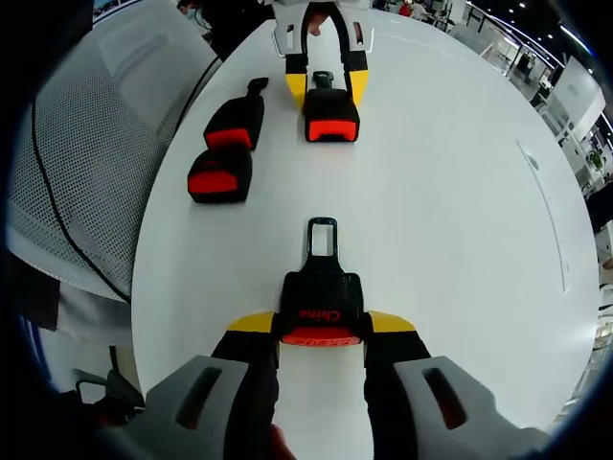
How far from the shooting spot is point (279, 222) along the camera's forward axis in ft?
0.52

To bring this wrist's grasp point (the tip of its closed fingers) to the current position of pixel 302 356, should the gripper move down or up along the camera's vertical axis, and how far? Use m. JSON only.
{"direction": "down", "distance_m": 0.025}

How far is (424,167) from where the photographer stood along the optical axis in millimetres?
184

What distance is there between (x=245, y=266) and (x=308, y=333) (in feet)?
0.23

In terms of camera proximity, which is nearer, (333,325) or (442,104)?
(333,325)

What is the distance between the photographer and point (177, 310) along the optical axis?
0.421ft

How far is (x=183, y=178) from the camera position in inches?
6.84

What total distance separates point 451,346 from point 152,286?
0.26 m

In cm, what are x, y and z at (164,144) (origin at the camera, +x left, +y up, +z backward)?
(20.2, 11.7, -20.4)

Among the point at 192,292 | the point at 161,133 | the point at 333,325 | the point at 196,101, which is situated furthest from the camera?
the point at 196,101

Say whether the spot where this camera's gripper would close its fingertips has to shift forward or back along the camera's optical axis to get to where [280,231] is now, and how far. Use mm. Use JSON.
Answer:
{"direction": "forward", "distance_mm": 29}

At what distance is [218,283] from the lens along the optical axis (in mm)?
139

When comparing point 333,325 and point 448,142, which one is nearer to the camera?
point 333,325

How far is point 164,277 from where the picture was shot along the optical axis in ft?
0.45

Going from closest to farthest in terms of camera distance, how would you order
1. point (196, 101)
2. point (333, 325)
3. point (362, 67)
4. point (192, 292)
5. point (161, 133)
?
1. point (333, 325)
2. point (192, 292)
3. point (362, 67)
4. point (161, 133)
5. point (196, 101)

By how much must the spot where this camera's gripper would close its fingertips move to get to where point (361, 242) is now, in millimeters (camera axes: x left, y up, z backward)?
(-33, 52, -27)

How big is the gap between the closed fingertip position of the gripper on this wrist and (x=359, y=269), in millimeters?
49

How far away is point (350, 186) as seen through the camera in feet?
0.56

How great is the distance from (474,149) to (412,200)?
0.17 m

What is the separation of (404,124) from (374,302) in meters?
0.21

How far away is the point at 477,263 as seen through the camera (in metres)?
0.15

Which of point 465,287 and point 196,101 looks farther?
point 196,101

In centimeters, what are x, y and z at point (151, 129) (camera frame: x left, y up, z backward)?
(21.5, 13.4, -18.2)

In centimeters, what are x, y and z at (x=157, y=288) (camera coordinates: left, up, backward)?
(13.5, -5.1, -13.3)

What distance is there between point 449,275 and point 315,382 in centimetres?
13.7

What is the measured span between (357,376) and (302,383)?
40mm

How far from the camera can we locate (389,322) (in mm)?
91
